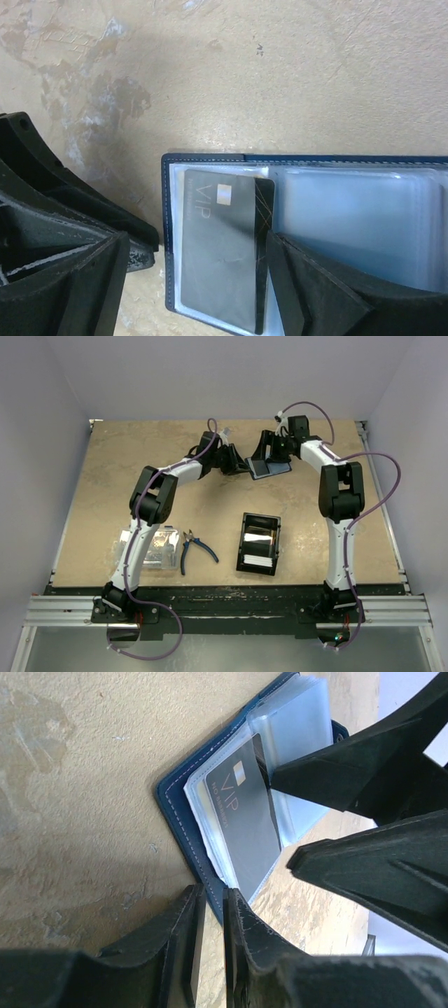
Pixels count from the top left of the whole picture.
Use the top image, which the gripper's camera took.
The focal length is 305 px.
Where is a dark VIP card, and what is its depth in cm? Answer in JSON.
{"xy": [222, 259], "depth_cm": 17.0}
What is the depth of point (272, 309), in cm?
15.4
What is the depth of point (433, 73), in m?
0.124
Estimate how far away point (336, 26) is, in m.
0.142
